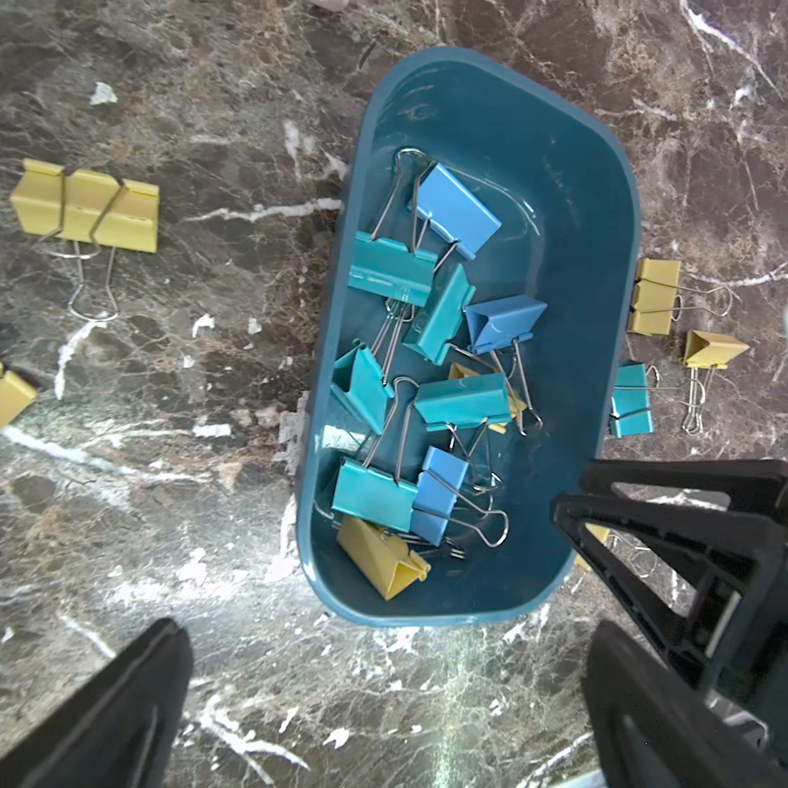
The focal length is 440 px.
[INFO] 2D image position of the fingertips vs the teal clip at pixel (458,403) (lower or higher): Lower
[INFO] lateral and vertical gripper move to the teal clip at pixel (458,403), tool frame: Right 0.042 m; down 0.030 m
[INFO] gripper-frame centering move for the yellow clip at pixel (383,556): Left 0.001 m; down 0.079 m
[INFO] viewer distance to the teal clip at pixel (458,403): 0.250 m
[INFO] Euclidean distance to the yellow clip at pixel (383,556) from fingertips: 0.127 m
